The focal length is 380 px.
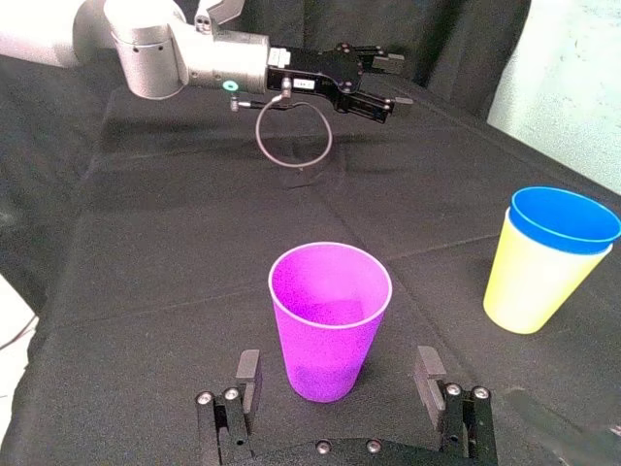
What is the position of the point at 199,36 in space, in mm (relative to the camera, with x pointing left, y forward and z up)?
(108, 357, 191)

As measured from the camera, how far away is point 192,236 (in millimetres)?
355

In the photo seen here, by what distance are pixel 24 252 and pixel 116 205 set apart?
78.2 centimetres

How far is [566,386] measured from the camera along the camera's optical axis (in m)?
0.248

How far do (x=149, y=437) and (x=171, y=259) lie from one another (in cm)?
15.3

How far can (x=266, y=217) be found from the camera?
0.384 m

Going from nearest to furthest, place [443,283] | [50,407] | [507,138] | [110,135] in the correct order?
[50,407], [443,283], [110,135], [507,138]

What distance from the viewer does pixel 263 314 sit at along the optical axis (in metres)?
0.285

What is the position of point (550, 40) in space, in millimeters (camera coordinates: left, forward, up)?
(-500, 802, 422)

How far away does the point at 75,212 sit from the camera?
37.9 cm

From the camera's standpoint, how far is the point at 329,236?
366 millimetres

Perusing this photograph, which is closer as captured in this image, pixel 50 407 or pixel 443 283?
pixel 50 407

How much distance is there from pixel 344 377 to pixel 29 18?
0.402 m

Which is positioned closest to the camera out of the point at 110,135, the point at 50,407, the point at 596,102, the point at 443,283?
the point at 50,407

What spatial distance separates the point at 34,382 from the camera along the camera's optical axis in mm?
234

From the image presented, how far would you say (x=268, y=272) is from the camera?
1.054 feet

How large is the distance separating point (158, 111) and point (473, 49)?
652 mm

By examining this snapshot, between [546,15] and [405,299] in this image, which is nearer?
[405,299]

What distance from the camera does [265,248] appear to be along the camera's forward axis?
1.139 feet

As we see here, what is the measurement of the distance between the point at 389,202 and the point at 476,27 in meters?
0.600

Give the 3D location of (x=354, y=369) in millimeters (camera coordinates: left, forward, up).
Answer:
(-22, 212, -72)

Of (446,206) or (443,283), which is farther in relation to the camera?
(446,206)

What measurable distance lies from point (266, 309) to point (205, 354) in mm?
56
